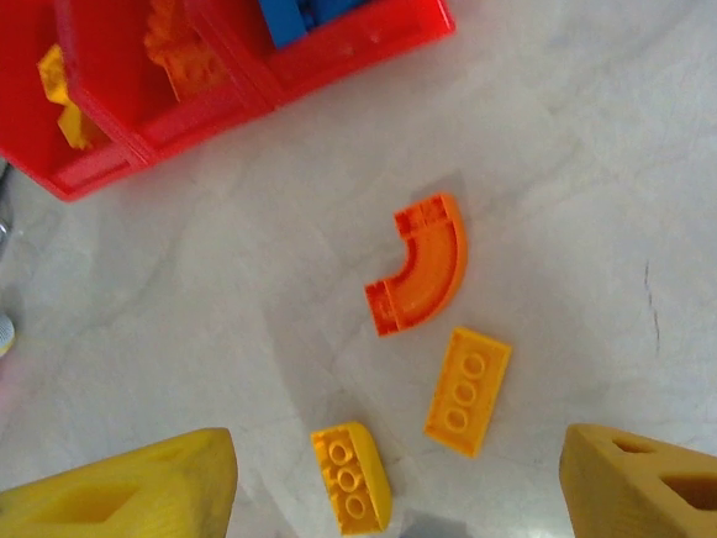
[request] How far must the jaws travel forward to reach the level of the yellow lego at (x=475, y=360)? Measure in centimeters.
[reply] Measured along the approach axis, the fingertips are short of the yellow lego at (x=475, y=360) by 14.4 centimeters.
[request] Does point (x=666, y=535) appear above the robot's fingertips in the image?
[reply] No.
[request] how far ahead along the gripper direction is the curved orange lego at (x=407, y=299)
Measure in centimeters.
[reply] Looking down the gripper's axis, the fingertips are behind the curved orange lego at (x=407, y=299) by 17.2 centimeters.
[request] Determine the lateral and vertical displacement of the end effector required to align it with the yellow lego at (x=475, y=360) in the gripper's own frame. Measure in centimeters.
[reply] The sideways and vertical offset from the gripper's axis to the yellow lego at (x=475, y=360) is 4.4 centimeters right and 8.6 centimeters down.
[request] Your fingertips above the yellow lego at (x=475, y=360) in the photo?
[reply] No.
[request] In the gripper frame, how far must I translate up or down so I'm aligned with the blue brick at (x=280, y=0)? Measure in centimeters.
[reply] Measured in the wrist cam image, the blue brick at (x=280, y=0)'s vertical distance from the end effector's aim line is 8.9 centimeters up.
